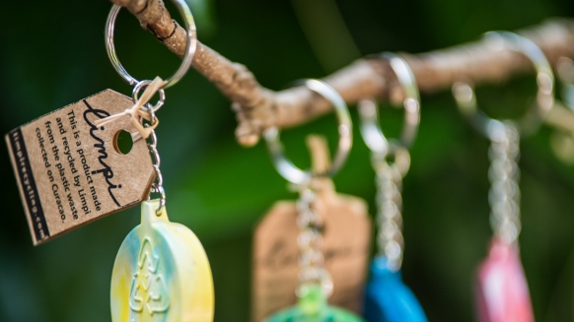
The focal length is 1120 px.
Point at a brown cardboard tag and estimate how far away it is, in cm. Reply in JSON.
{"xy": [78, 166], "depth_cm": 25.8}
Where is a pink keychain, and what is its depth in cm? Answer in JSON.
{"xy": [503, 248], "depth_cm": 33.3}
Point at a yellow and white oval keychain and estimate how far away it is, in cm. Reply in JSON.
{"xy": [159, 253], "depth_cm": 25.4}
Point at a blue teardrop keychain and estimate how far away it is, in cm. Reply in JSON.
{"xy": [389, 279], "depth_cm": 30.9}
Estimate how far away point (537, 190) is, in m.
0.47
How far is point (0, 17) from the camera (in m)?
0.42
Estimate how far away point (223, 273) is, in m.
0.46
